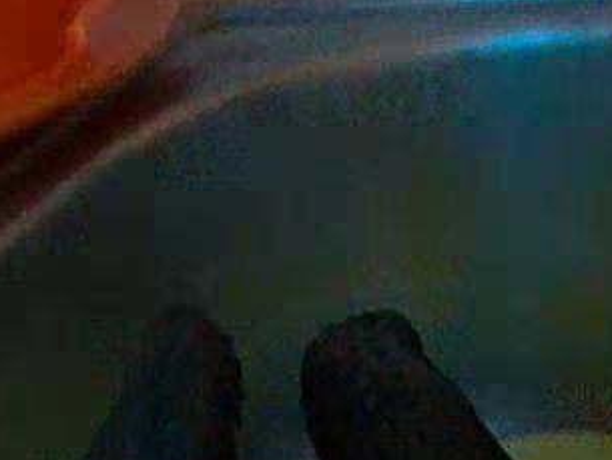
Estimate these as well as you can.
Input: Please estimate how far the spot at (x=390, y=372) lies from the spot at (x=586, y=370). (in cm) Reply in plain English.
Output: Roughly 22.6 cm in a straight line.
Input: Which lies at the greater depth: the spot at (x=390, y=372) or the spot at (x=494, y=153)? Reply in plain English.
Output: The spot at (x=494, y=153).
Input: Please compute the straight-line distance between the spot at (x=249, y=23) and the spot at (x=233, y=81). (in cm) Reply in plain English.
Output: Straight line: 4.5 cm.
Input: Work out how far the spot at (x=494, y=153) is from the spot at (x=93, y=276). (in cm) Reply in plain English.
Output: I'd say 13.3 cm.
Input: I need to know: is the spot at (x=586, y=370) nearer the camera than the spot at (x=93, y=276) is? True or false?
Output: false
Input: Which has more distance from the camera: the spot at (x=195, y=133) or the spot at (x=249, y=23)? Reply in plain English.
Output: the spot at (x=249, y=23)
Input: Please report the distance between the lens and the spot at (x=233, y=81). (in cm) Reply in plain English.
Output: Roughly 25.8 cm.
